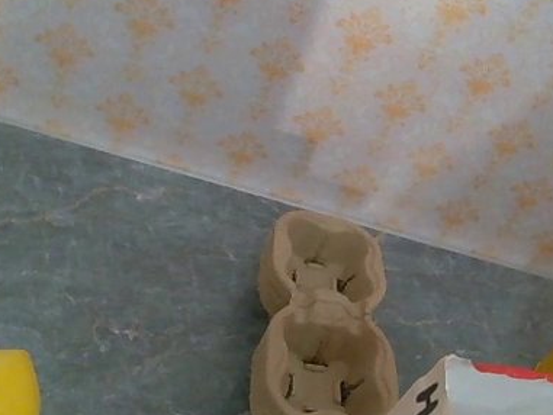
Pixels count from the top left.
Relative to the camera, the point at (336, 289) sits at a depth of 546 millimeters.
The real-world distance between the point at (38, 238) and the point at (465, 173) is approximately 475 millimeters.
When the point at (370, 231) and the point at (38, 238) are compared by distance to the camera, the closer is the point at (38, 238).
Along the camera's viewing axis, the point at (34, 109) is 645 millimeters out.
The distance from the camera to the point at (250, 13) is 557 millimeters.
